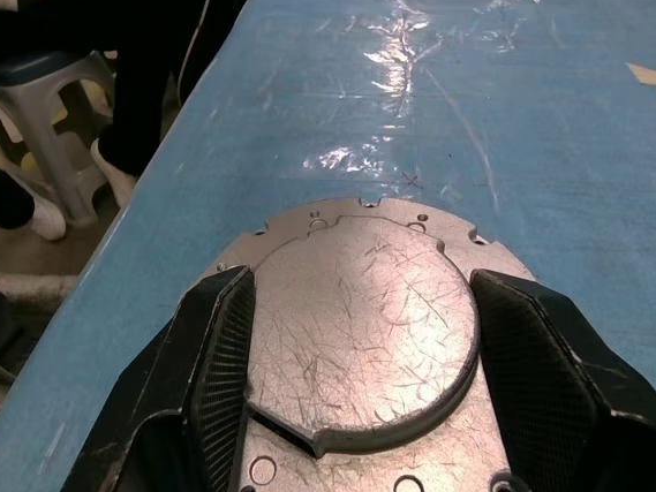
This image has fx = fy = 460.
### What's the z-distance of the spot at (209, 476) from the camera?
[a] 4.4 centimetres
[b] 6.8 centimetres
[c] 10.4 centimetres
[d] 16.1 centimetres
b

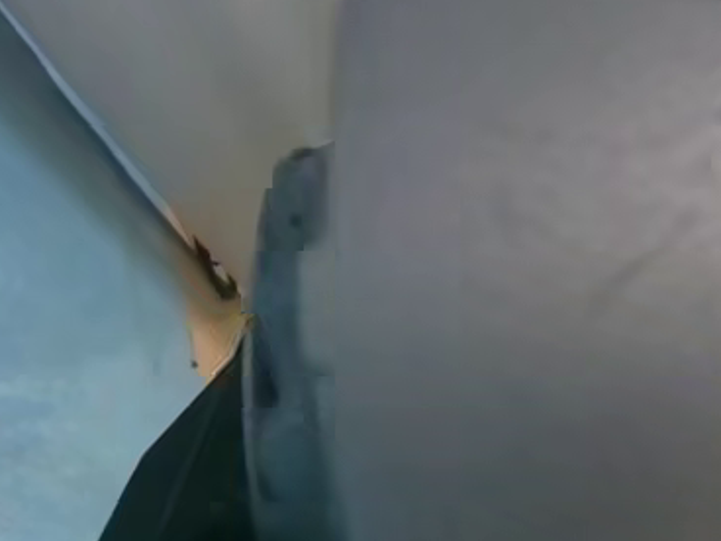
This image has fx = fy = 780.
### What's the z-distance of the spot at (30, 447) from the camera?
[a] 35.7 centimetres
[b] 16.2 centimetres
a

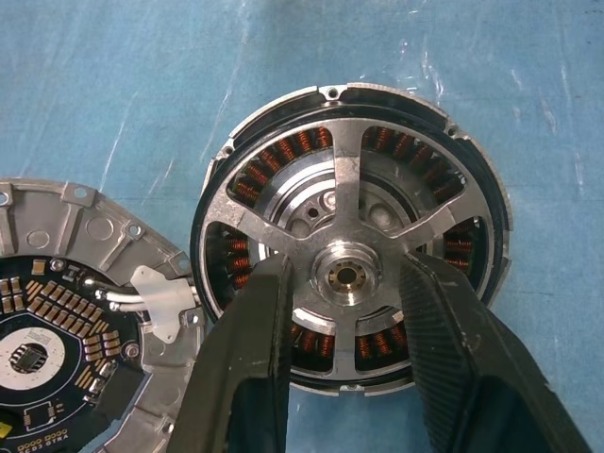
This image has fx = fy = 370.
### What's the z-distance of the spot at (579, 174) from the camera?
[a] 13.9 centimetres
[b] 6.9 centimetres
a

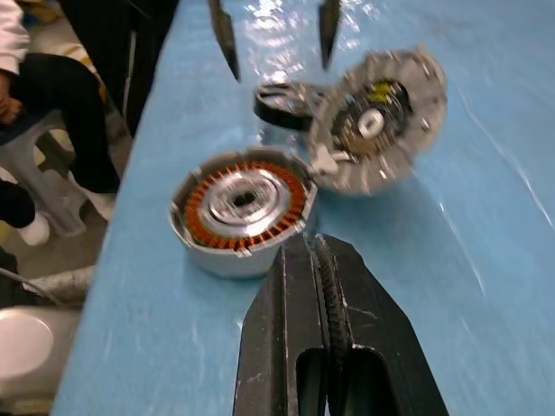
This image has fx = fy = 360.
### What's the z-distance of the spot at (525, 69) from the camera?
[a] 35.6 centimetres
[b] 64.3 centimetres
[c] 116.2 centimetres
a

